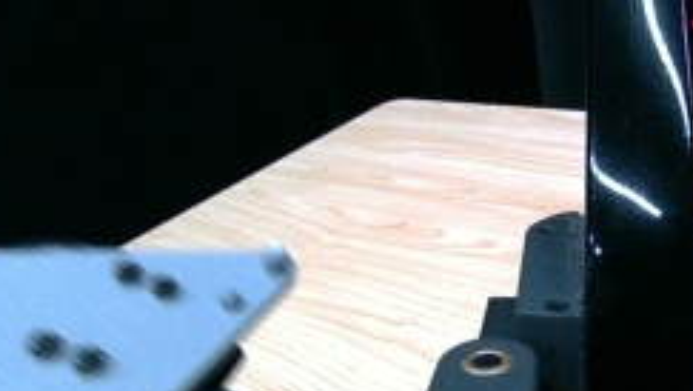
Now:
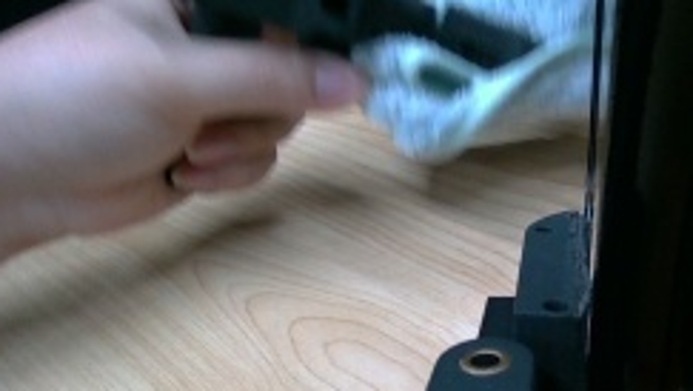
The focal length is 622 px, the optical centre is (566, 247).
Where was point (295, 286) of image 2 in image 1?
out of view
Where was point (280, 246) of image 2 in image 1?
out of view
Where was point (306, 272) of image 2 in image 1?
out of view
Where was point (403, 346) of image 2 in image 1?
out of view
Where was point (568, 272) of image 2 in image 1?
on the gripper
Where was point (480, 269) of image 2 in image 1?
out of view
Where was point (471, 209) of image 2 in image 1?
out of view
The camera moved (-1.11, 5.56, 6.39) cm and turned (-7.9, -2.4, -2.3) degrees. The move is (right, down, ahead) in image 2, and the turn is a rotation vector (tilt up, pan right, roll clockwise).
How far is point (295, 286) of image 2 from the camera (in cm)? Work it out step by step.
Match in image 1: out of view, so can't triangulate
Estimated depth ≈ 24.5 cm
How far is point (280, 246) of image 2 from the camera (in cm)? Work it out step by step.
Match in image 1: out of view, so can't triangulate
Estimated depth ≈ 26.8 cm
